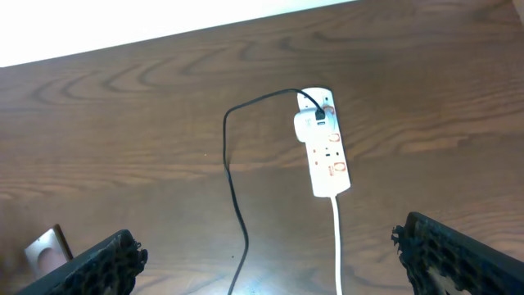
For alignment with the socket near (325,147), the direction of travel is right.
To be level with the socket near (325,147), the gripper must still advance 14.3 inches.
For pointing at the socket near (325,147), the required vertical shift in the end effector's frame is down.
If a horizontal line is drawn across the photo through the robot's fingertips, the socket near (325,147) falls above it.
